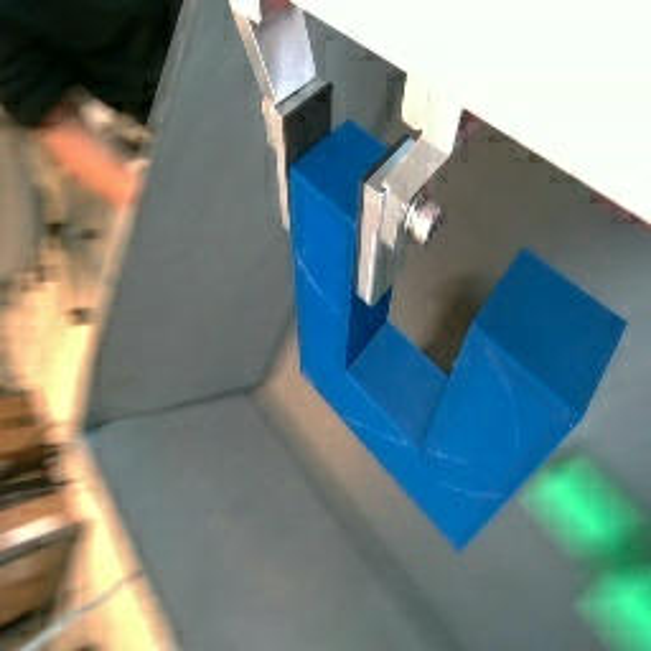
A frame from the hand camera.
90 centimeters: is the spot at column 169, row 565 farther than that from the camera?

nope

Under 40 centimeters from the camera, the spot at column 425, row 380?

yep

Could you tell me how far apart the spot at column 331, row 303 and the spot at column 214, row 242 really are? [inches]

about 13.6 inches

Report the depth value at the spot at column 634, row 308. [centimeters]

about 32.2 centimeters

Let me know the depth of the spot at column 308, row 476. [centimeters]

about 49.3 centimeters

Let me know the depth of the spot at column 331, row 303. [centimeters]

about 15.5 centimeters

